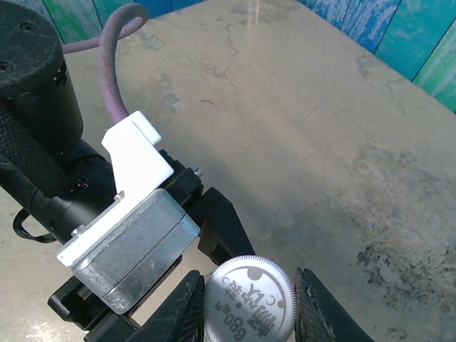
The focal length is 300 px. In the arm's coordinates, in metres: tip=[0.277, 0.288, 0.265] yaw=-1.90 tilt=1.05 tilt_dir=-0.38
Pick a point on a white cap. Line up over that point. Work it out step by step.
White cap: pixel (250, 297)
Going straight down, the gripper lands at: (250, 285)
Offset right in the picture ≈ -0.001 m
Offset up in the picture ≈ -0.004 m
Picture right, in the arm's axes = (cos(yaw), sin(yaw)) = (cos(-1.90), sin(-1.90)) = (-0.323, -0.946)
Picture up, in the arm's axes = (-sin(yaw), cos(yaw)) = (0.946, -0.323)
Move = offset right * picture right + offset up * picture up = -0.001 * (-0.323, -0.946) + (-0.004) * (0.946, -0.323) = (-0.003, 0.002) m
Goal = tip + move = (0.277, 0.288) + (-0.003, 0.002) = (0.274, 0.290) m
Length of the move = sqrt((-0.003)^2 + 0.002^2) = 0.004 m
Already lined up (within 0.02 m)? 0.004 < 0.02, so yes
